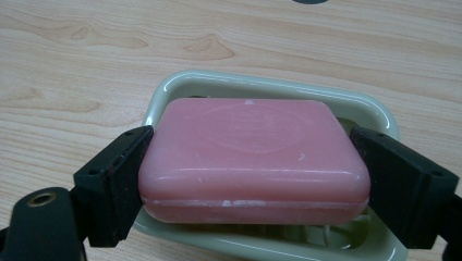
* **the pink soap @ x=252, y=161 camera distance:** 72 millimetres.
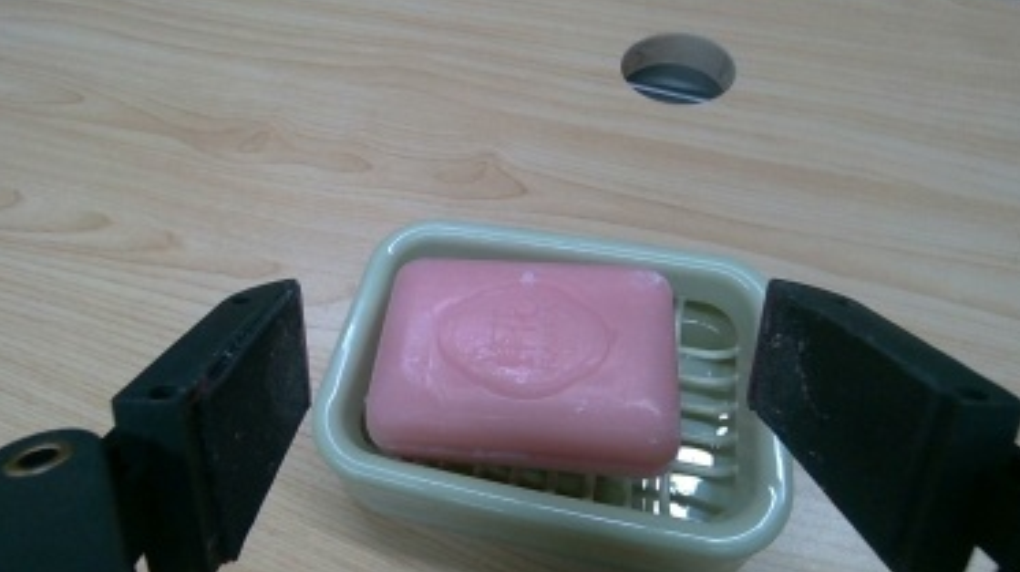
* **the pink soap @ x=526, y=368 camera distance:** 147 millimetres.
